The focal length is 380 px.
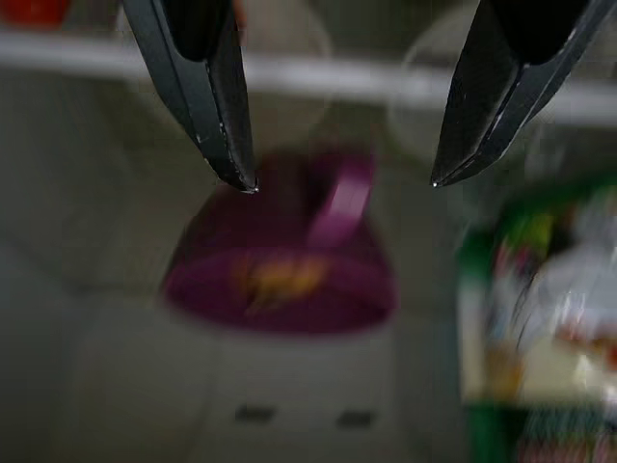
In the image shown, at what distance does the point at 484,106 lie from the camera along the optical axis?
79 millimetres

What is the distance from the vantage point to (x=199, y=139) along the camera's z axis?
8.2cm

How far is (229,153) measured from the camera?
0.088 meters

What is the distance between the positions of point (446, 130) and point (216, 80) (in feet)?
0.207

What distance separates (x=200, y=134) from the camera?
8.1 centimetres

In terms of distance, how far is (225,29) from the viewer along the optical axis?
7.2 cm

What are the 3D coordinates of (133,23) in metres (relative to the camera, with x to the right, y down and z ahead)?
(-0.028, -0.034, 0.062)

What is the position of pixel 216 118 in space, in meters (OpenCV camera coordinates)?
(-0.018, -0.023, 0.077)

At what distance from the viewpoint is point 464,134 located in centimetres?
9.0

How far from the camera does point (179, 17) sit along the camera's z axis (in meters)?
0.064

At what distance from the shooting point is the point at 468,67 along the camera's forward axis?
8.7 cm

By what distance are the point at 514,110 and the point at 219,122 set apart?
0.058m

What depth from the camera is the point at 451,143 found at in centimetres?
9.9

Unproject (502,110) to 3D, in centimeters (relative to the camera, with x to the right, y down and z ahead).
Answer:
(3.7, -2.4, 7.3)
